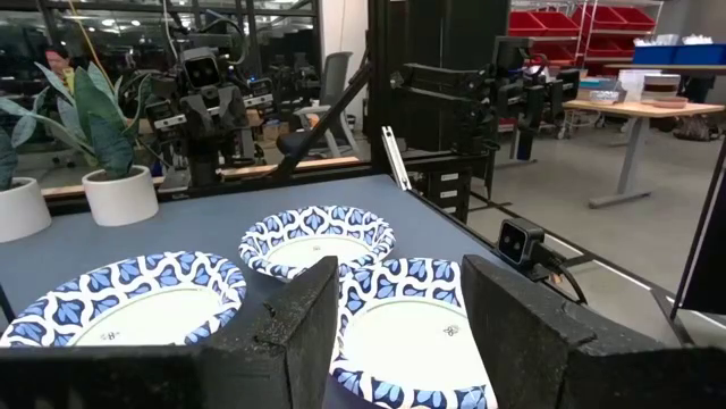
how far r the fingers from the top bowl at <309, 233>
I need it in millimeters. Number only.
446

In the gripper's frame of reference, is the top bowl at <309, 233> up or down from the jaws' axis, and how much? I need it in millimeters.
down: 166

